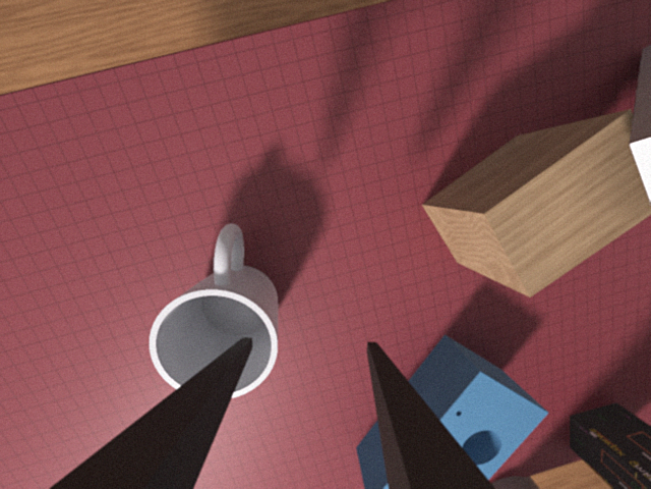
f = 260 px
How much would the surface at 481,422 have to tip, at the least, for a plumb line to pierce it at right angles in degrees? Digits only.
0
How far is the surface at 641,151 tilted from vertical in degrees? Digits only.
33
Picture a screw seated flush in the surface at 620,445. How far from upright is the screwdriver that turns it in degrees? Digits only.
90
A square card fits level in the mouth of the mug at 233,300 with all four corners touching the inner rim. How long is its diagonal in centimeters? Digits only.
6.9
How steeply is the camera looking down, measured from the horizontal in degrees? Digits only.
76
